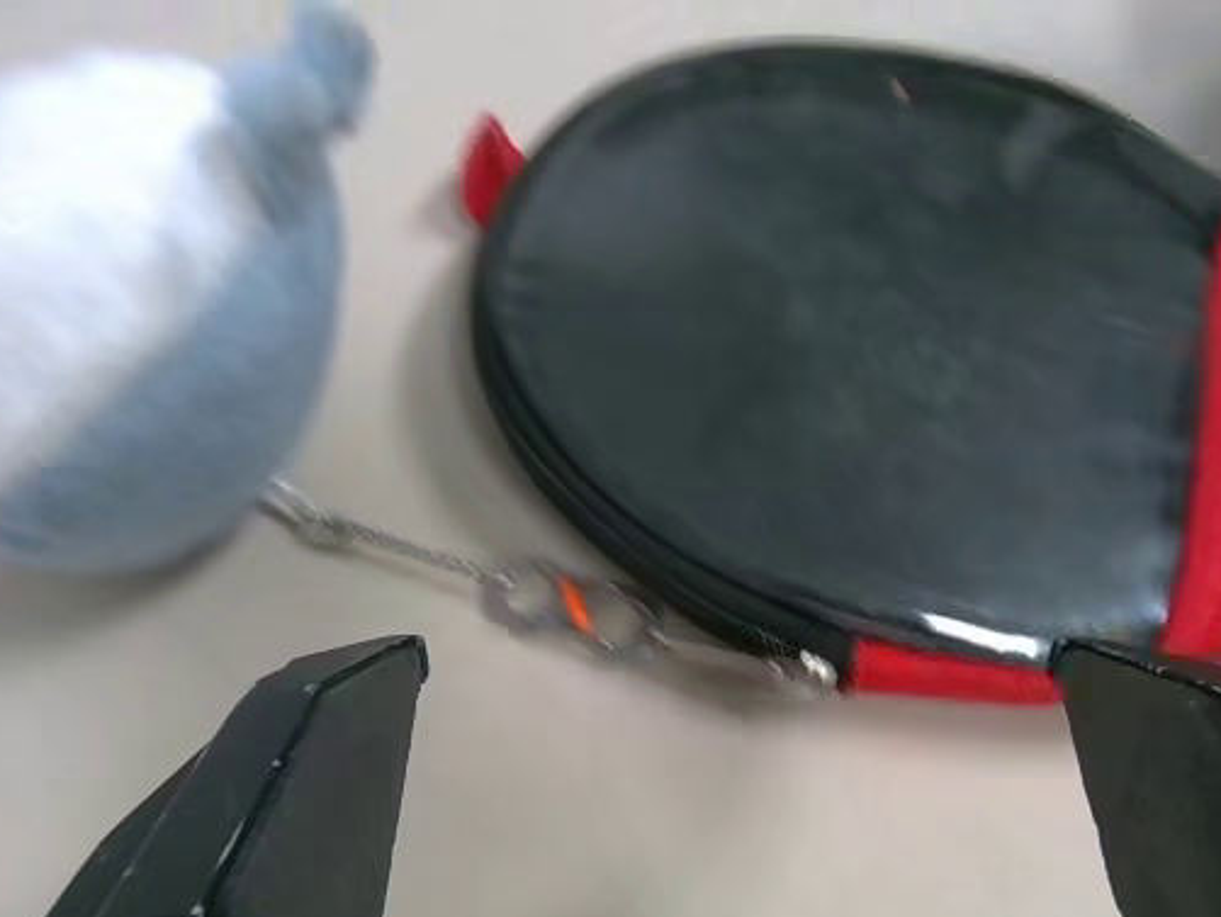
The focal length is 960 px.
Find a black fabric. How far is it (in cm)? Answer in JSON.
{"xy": [850, 314], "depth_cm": 19.4}
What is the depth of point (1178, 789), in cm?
8.1
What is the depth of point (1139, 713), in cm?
8.8
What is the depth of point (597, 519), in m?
0.173
